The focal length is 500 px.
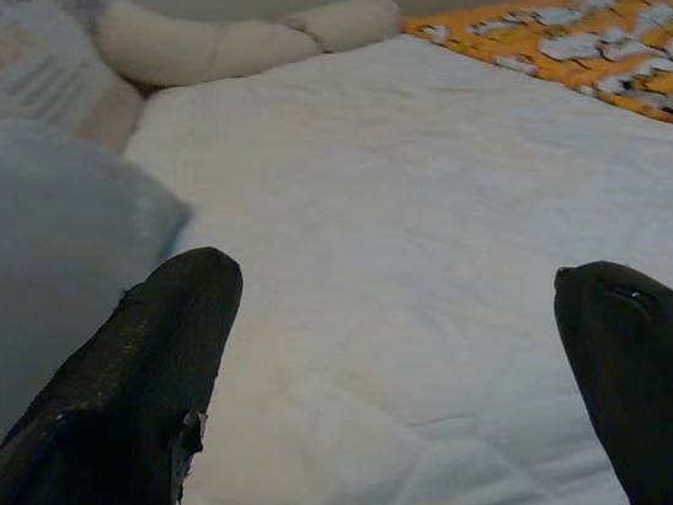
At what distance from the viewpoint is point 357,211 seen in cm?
60.5

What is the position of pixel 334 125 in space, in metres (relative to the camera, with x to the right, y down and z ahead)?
(-0.003, -0.216, 0.857)

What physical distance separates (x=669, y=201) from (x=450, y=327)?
0.295 m

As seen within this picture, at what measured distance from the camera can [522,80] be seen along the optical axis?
87.4 cm

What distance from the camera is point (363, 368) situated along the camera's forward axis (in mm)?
410

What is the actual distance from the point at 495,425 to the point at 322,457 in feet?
0.426

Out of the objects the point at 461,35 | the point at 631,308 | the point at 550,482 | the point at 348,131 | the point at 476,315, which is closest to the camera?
the point at 631,308

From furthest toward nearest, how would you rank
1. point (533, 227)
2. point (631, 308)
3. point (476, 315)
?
1. point (533, 227)
2. point (476, 315)
3. point (631, 308)

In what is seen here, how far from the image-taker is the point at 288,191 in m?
0.680

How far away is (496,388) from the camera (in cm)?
38.7

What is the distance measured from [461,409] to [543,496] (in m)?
0.081

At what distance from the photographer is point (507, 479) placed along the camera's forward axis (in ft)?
1.207

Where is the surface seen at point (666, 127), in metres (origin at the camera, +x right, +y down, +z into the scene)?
(0.437, -0.166, 0.646)

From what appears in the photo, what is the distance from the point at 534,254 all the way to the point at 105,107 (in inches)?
33.40

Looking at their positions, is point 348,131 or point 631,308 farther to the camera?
point 348,131

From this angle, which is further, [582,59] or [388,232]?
[582,59]

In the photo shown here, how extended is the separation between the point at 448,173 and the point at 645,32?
0.619 m

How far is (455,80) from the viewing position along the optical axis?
36.77 inches

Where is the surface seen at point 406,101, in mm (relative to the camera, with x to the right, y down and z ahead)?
(126, -268, 889)

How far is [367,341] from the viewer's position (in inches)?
16.89

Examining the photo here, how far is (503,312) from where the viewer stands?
1.425ft

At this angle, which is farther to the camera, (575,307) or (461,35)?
(461,35)

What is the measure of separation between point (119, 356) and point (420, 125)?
0.786m
